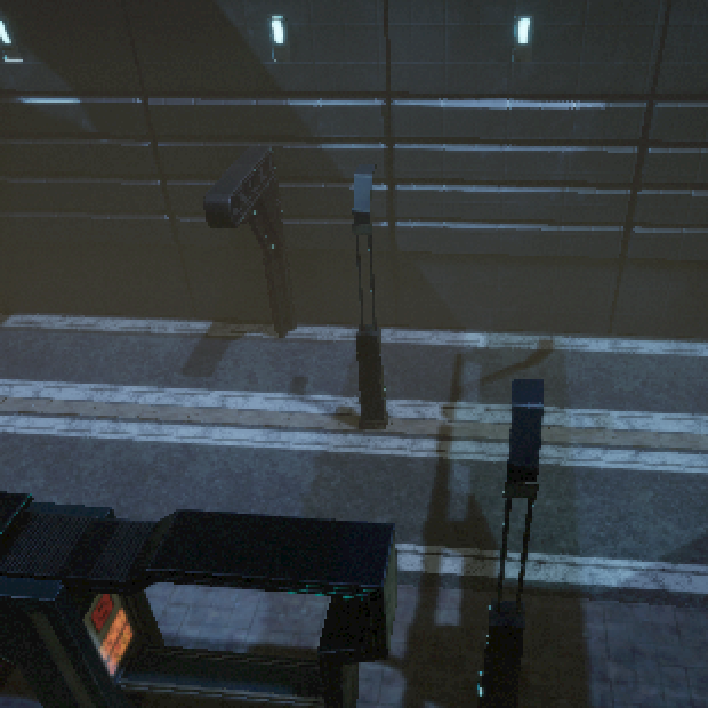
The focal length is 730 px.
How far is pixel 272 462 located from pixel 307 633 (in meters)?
5.01

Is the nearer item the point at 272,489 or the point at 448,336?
the point at 272,489

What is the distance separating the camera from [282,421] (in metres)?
17.9

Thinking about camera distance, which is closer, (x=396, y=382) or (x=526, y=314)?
(x=396, y=382)

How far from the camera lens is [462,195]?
63.0 feet

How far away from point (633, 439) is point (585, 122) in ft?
24.2

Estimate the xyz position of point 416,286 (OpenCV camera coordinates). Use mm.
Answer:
(1812, -1657, 20889)

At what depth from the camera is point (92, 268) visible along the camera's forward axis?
888 inches

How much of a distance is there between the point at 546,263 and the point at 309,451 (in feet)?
27.0

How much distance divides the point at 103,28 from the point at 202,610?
1382 centimetres

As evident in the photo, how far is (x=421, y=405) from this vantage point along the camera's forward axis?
18.1 m

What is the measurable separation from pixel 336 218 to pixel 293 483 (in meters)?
7.74

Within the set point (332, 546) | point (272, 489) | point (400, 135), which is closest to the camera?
point (332, 546)

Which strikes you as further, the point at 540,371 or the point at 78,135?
the point at 78,135

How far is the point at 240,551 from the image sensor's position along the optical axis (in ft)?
29.4

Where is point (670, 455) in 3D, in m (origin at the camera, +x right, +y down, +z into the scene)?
(7.14, 2.34, 15.84)

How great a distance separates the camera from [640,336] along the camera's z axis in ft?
66.8

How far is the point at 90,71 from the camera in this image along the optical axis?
19768 millimetres

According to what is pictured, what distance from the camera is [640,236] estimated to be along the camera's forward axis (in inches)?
741

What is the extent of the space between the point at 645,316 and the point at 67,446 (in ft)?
50.0

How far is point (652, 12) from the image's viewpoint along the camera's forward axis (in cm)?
1680

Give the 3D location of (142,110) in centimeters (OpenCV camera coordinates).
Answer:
(-506, -564, 1984)

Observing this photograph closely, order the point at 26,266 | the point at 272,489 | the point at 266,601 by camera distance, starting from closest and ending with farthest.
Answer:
the point at 266,601 → the point at 272,489 → the point at 26,266
